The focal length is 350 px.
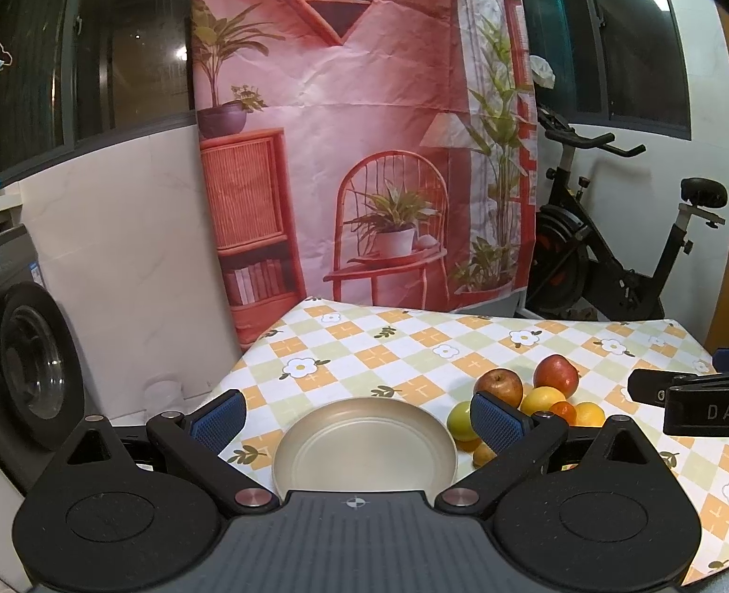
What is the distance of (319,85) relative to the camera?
32.33 inches

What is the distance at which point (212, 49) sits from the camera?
657 millimetres

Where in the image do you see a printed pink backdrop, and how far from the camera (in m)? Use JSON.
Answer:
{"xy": [363, 156], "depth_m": 0.952}

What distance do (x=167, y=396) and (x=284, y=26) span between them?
1254 millimetres

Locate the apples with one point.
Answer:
[498,386]

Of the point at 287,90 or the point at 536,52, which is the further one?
the point at 536,52

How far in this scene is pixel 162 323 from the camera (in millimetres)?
1098

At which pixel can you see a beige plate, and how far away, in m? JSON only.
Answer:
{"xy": [363, 444], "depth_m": 0.387}

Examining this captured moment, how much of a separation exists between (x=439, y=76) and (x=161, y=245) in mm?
1066

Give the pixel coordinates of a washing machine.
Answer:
(20, 368)

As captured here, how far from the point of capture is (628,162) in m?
1.180

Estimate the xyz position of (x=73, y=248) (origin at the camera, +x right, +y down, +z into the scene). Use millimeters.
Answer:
(-961, -171, 863)

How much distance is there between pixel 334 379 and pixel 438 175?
2.709 ft

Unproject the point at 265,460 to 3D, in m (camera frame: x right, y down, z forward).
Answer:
(-0.116, 0.193, 0.372)

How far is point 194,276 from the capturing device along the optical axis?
3.614ft

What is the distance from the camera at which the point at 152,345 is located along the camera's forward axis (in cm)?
110.3

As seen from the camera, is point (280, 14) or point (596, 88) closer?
point (280, 14)

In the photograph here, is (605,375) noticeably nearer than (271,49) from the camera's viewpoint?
Yes

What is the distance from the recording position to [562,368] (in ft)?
1.335

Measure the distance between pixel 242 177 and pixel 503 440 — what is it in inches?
34.04

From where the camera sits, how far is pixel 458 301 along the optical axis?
1.317 m
